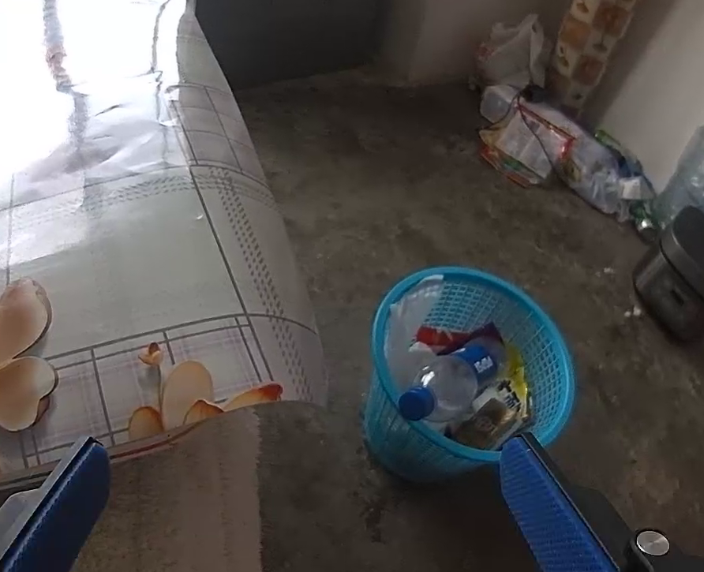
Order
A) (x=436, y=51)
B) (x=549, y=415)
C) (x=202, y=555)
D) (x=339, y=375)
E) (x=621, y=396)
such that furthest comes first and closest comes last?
(x=436, y=51)
(x=621, y=396)
(x=339, y=375)
(x=549, y=415)
(x=202, y=555)

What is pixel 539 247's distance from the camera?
1019 mm

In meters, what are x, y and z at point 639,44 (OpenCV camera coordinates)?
(0.924, -0.768, 1.207)

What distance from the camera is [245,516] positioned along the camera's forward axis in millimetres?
228

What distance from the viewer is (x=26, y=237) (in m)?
0.191

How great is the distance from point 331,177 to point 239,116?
2.320 feet

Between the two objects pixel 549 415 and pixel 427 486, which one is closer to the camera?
pixel 549 415

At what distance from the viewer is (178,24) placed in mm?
371

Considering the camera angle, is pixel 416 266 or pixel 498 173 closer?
pixel 416 266

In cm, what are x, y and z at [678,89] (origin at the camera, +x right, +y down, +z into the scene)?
(100.5, -60.5, 115.2)

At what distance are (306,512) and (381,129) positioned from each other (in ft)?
3.019

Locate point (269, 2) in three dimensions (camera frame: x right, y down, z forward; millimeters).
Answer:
(-186, -695, 1034)

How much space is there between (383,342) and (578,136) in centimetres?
102.4

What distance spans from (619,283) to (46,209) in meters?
1.117

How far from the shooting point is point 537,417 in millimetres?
548

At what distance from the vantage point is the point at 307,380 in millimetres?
201

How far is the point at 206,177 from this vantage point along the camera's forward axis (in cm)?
24.4

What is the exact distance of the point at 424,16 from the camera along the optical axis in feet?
3.990

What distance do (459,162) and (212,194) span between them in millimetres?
1017

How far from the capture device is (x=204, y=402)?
163 mm

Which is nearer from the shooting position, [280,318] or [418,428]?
[280,318]

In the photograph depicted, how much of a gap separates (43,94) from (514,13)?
1.466m

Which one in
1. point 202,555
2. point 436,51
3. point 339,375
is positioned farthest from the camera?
point 436,51
